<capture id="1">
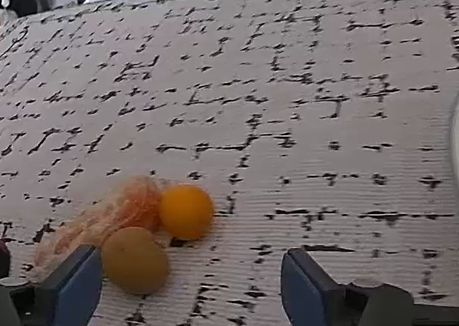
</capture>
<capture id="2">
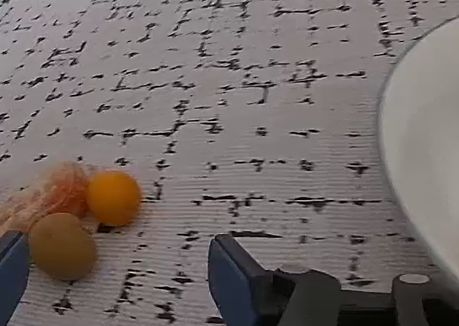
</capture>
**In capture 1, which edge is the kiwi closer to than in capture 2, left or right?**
right

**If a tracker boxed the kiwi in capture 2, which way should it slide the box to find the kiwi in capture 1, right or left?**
right

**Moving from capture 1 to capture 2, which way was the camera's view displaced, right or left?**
right

